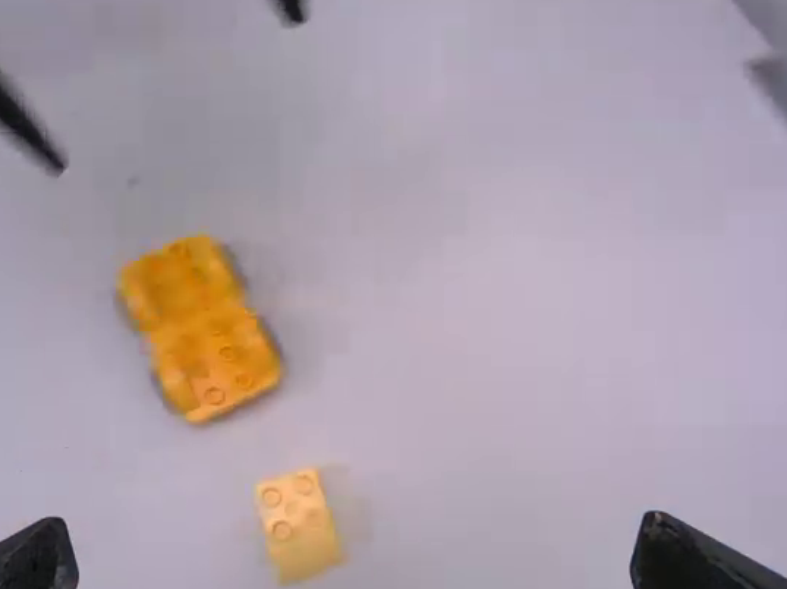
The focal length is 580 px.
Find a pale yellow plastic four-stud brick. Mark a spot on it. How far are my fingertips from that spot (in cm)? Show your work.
Where the fingertips would meet: at (356, 548), depth ≈ 9.5 cm
Pale yellow plastic four-stud brick: at (302, 544), depth ≈ 27.2 cm
Forward = object depth − fingertip depth = 27.2 − 9.5 = 17.7 cm
Right of the fingertips ≈ -2.4 cm
Down from the fingertips ≈ 6.3 cm
Distance = √(forward² + right² + down²) = √(17.7² + (-2.4)² + 6.3²) = 18.9 cm
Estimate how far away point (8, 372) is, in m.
0.30
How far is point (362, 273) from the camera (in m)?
0.33
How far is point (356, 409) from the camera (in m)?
0.31
